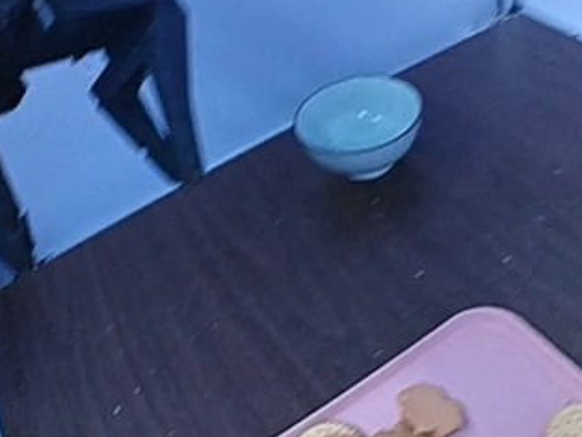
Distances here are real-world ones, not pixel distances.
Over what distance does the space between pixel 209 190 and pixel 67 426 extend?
0.862ft

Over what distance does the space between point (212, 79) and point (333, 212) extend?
205 mm

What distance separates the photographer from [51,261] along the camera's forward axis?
0.591 meters

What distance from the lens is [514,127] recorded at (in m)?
0.569

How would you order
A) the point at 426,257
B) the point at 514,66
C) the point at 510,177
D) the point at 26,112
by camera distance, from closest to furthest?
the point at 426,257 → the point at 510,177 → the point at 26,112 → the point at 514,66

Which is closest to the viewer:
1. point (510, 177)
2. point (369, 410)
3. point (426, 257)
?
point (369, 410)

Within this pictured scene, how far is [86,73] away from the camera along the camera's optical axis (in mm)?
576

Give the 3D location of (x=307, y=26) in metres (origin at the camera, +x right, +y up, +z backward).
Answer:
(0.016, 0.205, -0.657)

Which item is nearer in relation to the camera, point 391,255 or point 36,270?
point 391,255

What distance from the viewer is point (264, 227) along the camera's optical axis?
55.3 cm

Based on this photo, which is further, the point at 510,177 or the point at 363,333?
the point at 510,177

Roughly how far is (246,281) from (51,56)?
0.295 metres

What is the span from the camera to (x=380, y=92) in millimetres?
567

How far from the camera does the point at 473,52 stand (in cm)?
67.4

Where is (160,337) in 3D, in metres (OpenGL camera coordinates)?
(-0.104, -0.095, -0.492)

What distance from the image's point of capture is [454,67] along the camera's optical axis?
661 millimetres

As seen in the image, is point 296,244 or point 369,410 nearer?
point 369,410

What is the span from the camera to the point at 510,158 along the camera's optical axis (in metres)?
0.540

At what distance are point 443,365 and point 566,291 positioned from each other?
0.109 meters

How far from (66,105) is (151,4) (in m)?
0.369

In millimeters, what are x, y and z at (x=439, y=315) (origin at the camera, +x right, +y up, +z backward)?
(106, -70, -444)

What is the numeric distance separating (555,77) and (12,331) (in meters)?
0.593

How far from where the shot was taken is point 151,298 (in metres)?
0.525
